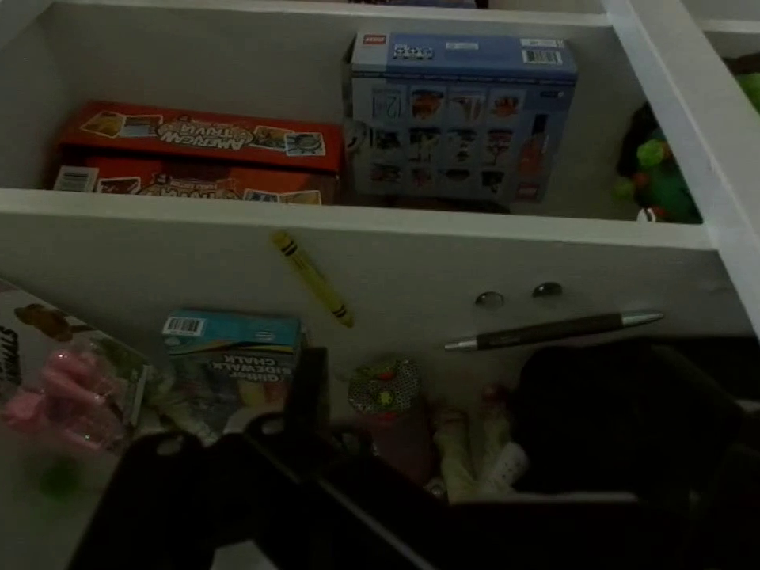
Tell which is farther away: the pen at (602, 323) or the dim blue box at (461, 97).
The dim blue box

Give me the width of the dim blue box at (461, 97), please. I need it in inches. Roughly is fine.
Roughly 7 inches

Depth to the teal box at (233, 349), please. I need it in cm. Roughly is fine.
Roughly 37 centimeters

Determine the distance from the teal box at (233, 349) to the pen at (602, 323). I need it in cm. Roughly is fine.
Roughly 23 centimeters

